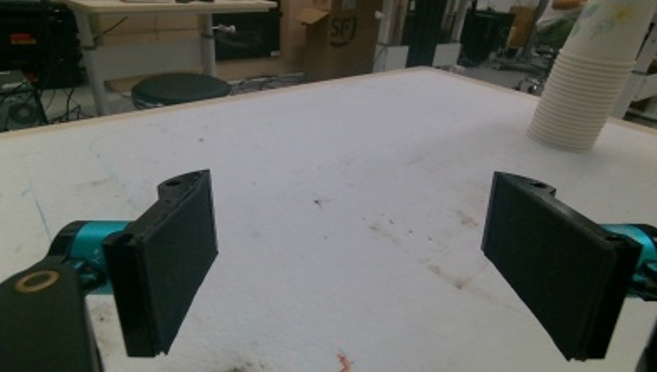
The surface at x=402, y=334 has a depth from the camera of 19 cm.
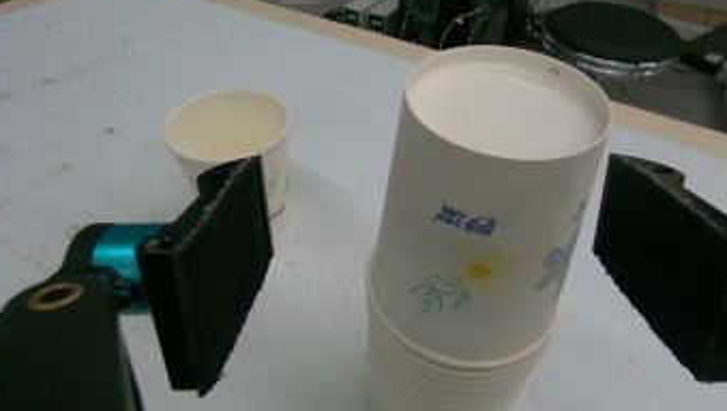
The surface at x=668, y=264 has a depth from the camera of 8 cm.
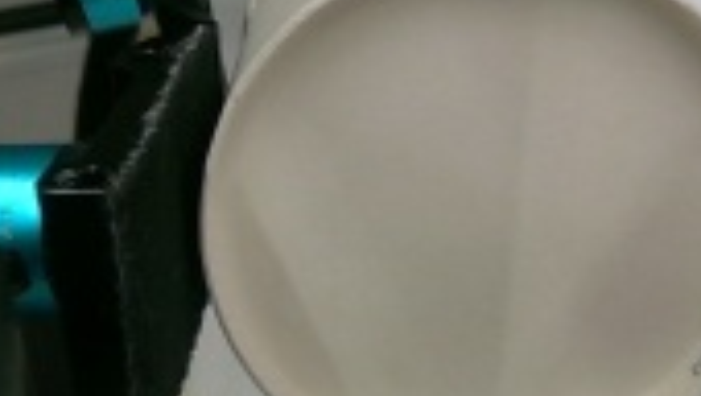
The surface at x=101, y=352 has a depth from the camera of 8 cm.
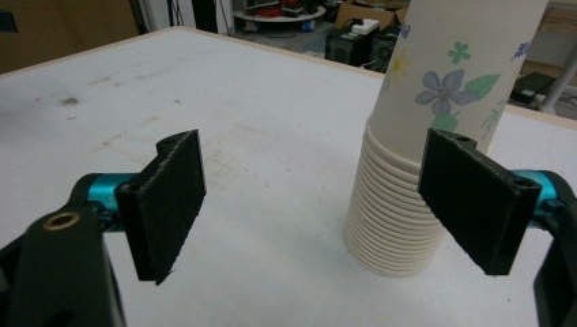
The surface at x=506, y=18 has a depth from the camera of 12 cm.
